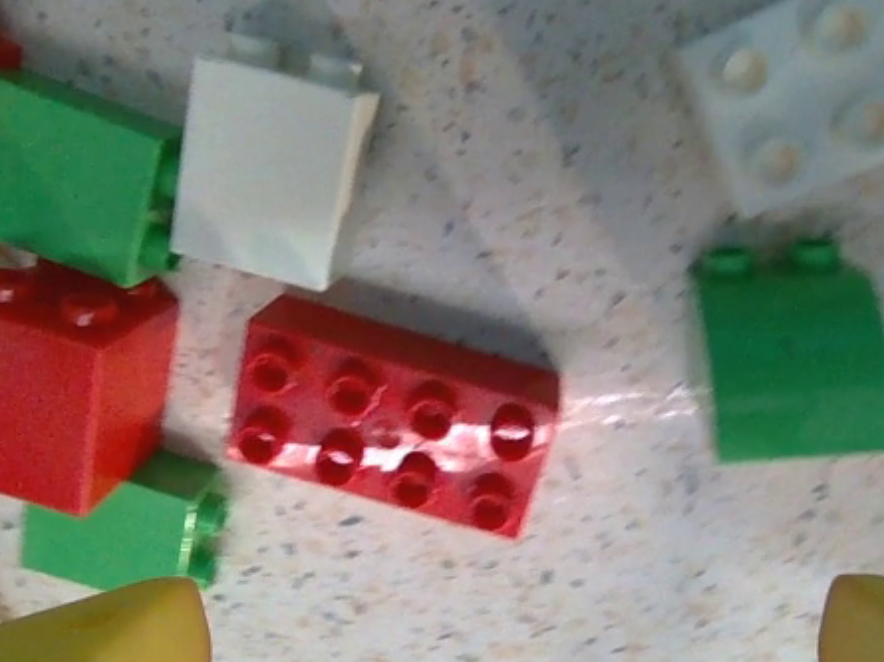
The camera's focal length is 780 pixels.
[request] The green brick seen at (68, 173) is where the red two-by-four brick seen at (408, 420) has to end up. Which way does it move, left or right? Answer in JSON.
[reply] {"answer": "left"}
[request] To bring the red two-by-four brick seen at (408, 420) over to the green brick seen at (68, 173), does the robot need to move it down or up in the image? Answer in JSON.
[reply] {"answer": "up"}
